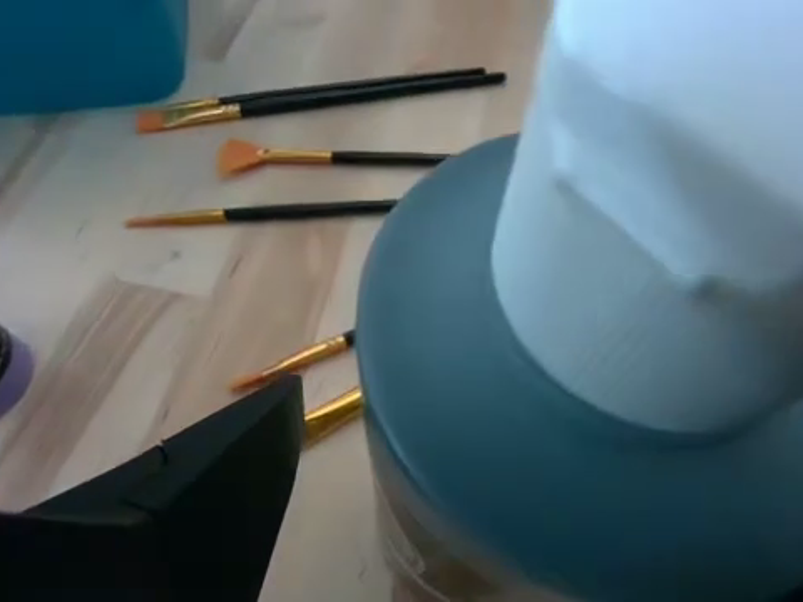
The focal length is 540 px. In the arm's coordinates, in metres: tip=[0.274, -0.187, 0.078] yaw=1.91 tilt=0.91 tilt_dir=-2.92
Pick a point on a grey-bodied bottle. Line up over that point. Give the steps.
Grey-bodied bottle: at (628, 437)
Spot straight below the gripper: (413, 484)
Error right in the picture ≈ 0.004 m
Error up in the picture ≈ -0.024 m (measured parallel to the ground, though from here the point appears above the landing spot)
Picture right, in the arm's axes = (cos(yaw), sin(yaw)) = (cos(1.91), sin(1.91)) = (-0.333, 0.943)
Picture up, in the arm's axes = (-sin(yaw), cos(yaw)) = (-0.943, -0.333)
Move = error right * picture right + error up * picture up = 0.004 * (-0.333, 0.943) + (-0.024) * (-0.943, -0.333) = (0.021, 0.012) m
New position = tip + move = (0.274, -0.187) + (0.021, 0.012) = (0.295, -0.175) m
Length of the move = sqrt(0.021^2 + 0.012^2) = 0.024 m
Already lined up (within 0.02 m)? 0.024 >= 0.02, so no
